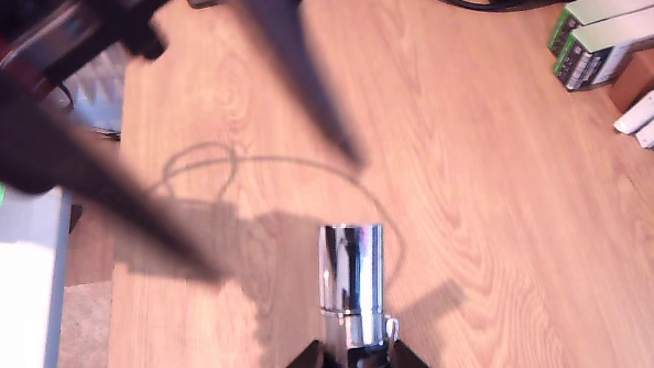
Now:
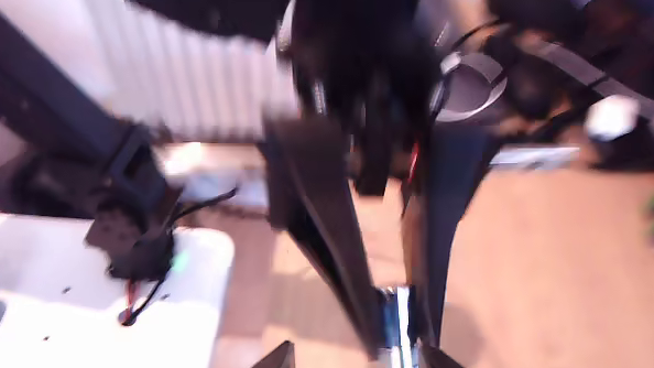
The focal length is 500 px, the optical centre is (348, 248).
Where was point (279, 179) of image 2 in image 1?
moved
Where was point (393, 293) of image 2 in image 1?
moved
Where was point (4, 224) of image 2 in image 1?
out of view
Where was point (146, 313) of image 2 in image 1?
out of view
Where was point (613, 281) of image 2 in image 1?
[522, 130]
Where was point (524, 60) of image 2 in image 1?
out of view
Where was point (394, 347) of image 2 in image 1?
moved
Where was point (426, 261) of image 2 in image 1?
moved
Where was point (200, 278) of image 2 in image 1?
[25, 211]
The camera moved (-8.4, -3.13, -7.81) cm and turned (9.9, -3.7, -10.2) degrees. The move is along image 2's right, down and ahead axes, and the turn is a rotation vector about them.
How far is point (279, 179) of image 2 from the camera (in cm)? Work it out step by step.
Same point in image 1: it moved, so can't triangulate
Depth ≈ 18.7 cm
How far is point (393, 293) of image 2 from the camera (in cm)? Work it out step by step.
Same point in image 1: it moved, so can't triangulate
Depth ≈ 17.1 cm
